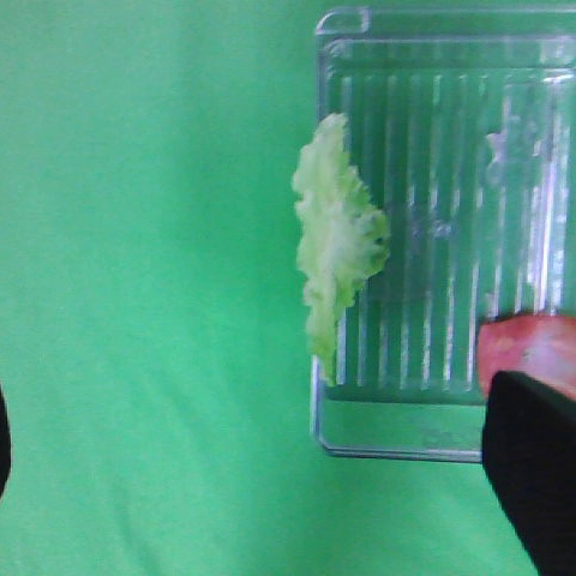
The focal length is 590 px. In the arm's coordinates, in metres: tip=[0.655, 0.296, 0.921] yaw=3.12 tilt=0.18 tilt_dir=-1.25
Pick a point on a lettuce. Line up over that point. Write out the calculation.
Lettuce: at (342, 251)
Where the gripper would land: (262, 254)
Offset right in the image ≈ 0.041 m
Offset up in the image ≈ 0.004 m
Image right, in the arm's axes = (cos(yaw), sin(yaw)) = (cos(3.12), sin(3.12)) = (-1.000, 0.022)
Image up, in the arm's axes = (-sin(yaw), cos(yaw)) = (-0.022, -1.000)
Move = offset right * image right + offset up * image up = 0.041 * (-1.000, 0.022) + 0.004 * (-0.022, -1.000) = (-0.041, -0.003) m
Goal = tip + move = (0.655, 0.296) + (-0.041, -0.003) = (0.614, 0.293) m
Length of the move = sqrt((-0.041)^2 + (-0.003)^2) = 0.041 m
Lined up before moving (within 0.02 m)? 0.041 >= 0.02, so no
